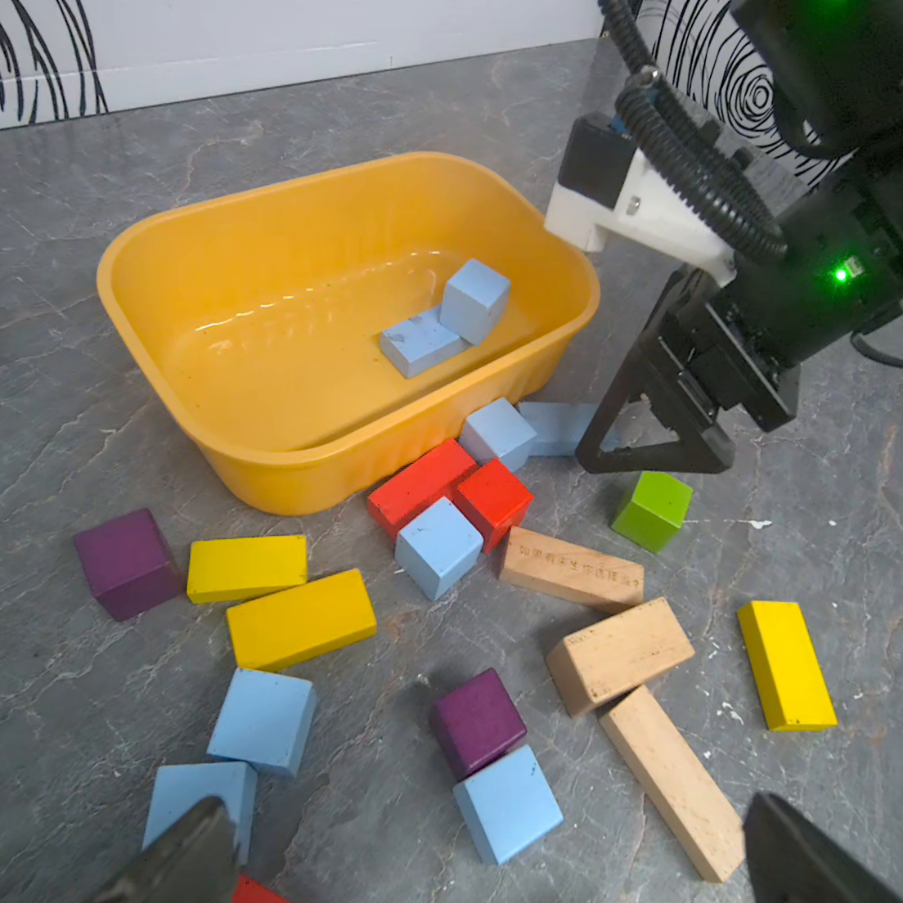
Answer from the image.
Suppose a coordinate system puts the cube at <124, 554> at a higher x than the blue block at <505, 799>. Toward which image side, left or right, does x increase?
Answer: left
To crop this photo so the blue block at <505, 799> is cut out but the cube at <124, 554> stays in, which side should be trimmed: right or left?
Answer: right
